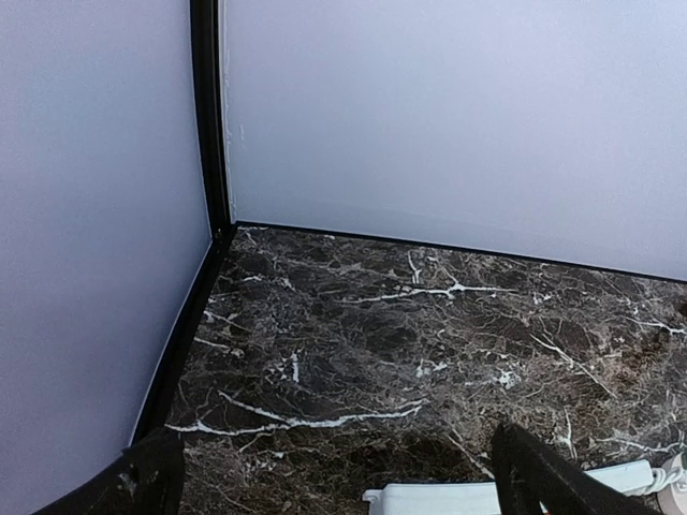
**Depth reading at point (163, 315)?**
17.1 inches

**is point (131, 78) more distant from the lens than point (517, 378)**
no

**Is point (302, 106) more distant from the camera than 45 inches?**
no

